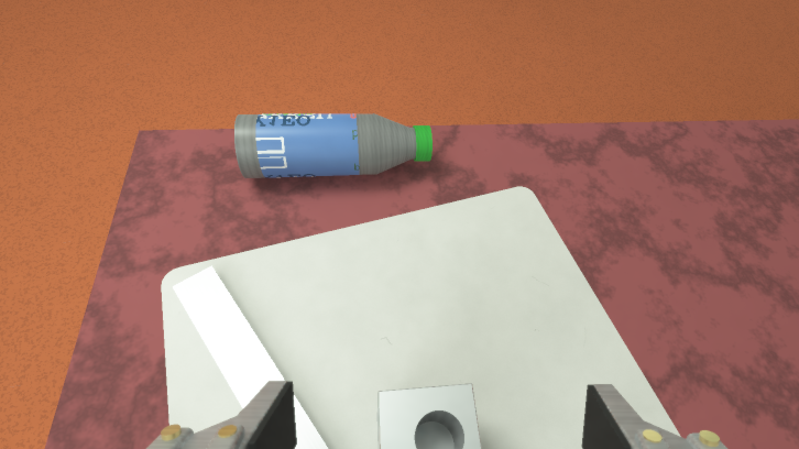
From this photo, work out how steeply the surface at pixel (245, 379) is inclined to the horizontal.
0°
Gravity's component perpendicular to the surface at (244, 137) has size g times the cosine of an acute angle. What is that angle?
27°
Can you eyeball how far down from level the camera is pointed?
56°
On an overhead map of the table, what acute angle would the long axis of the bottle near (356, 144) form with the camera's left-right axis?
6°
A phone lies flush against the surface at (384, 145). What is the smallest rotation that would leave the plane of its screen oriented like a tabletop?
51°
